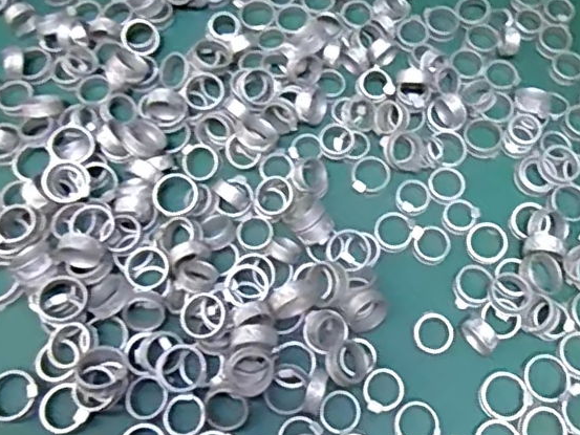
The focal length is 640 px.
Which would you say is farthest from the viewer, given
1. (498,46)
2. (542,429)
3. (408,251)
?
(498,46)

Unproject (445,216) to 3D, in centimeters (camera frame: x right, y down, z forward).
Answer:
(10.3, -0.1, 41.6)

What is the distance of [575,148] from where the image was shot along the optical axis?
428mm

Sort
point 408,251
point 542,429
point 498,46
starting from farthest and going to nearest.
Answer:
1. point 498,46
2. point 408,251
3. point 542,429

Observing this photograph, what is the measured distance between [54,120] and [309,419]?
0.832ft

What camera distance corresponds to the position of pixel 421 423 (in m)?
0.372

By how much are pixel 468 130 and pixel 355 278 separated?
13.4 centimetres

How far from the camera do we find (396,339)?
392mm

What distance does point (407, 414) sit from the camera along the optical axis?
0.374 m

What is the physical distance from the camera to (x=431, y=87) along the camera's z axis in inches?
17.16

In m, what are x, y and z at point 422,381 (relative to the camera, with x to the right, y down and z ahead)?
(0.080, 0.097, 0.382)

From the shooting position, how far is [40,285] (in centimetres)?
40.3

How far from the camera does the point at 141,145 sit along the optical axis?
42.2 centimetres

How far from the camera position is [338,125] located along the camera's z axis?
1.425 ft

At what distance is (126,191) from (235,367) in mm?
134

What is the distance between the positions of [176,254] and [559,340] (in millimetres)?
238

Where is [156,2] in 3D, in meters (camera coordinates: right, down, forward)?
(-0.096, -0.157, 0.470)

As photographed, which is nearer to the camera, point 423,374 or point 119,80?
point 423,374

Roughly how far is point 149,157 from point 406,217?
0.171 meters

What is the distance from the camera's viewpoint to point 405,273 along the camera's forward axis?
0.407 meters

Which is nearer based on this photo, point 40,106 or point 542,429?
point 542,429

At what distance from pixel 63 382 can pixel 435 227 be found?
9.48 inches

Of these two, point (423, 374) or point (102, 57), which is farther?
point (102, 57)
